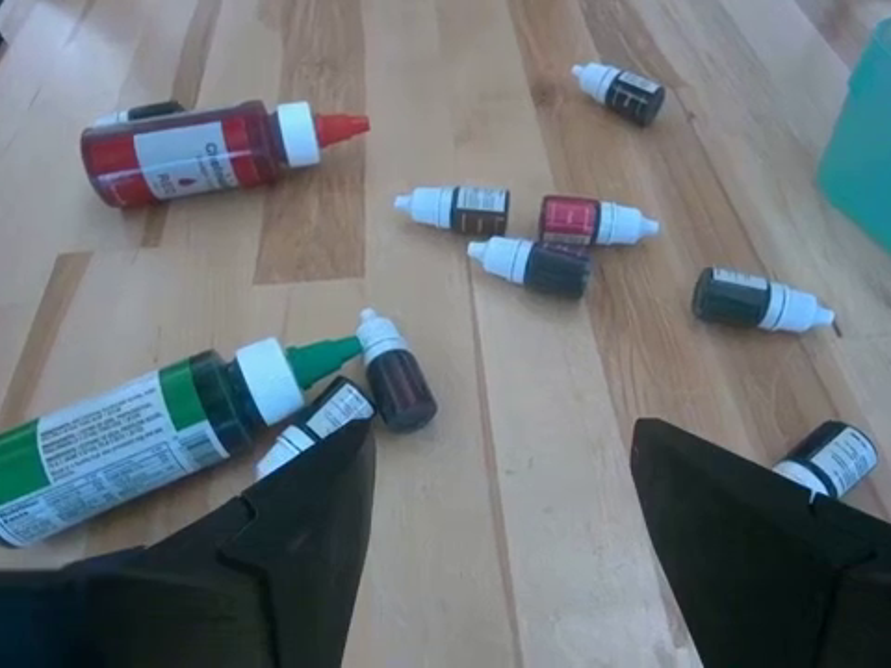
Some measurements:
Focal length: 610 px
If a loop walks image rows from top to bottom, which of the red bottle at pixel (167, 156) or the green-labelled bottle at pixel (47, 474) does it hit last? the green-labelled bottle
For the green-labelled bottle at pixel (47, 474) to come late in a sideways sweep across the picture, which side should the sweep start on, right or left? right
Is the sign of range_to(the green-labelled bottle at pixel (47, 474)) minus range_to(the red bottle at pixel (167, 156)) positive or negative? negative
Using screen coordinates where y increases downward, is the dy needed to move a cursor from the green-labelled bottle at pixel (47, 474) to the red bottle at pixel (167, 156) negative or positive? negative
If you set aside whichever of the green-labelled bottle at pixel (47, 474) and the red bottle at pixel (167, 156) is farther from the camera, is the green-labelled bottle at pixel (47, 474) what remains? yes
